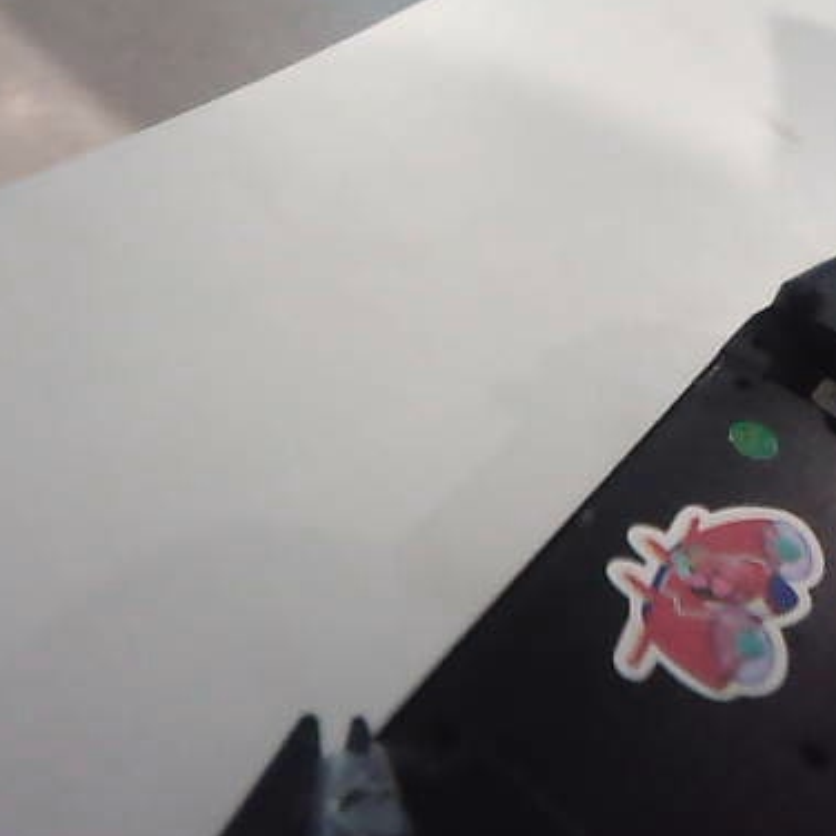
Query: How far the fingers are from the cartoon sticker near 714,583?
Result: 10.9 centimetres from the fingertips.
